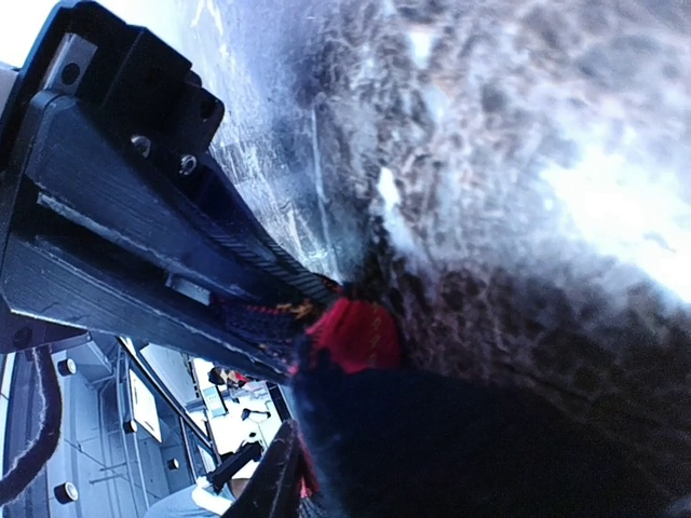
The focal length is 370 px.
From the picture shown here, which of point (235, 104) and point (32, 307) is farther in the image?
point (235, 104)

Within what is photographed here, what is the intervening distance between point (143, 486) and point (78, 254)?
4.566 m

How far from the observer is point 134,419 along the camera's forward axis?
3502 millimetres

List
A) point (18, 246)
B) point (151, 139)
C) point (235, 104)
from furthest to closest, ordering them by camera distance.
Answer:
1. point (235, 104)
2. point (151, 139)
3. point (18, 246)

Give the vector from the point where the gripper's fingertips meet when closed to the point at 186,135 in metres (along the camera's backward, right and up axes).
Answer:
(-0.015, -0.049, 0.092)

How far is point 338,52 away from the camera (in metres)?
0.057

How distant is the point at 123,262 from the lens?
83mm

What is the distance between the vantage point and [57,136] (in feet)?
0.191

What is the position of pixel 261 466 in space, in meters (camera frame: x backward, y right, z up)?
(-0.073, -0.016, -0.047)

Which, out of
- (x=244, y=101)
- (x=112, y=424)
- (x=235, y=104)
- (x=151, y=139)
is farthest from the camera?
(x=112, y=424)

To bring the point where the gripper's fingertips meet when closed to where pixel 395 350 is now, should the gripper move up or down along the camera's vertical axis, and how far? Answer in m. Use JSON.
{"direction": "up", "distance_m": 0.034}

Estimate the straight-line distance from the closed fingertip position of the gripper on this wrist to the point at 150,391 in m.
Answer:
4.691

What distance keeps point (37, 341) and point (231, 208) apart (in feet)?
0.238

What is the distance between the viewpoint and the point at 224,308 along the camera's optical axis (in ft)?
0.239

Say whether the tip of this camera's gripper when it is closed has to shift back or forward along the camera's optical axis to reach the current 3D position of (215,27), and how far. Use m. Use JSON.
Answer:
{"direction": "forward", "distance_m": 0.068}

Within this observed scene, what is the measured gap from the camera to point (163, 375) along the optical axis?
3669 mm

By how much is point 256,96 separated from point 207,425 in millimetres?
4049

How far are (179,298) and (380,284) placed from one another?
4.3 centimetres

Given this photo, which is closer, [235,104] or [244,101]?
[244,101]

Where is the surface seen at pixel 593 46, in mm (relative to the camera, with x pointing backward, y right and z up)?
(-20, 19, 16)

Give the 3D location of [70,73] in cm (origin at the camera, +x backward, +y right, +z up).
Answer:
(-7.0, -6.9, 4.8)

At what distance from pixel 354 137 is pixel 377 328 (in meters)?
0.036

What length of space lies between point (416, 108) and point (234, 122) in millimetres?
169

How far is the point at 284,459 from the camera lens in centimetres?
7.6

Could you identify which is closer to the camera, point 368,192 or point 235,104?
point 368,192

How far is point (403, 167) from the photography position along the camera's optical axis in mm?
52

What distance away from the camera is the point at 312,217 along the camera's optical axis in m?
0.105
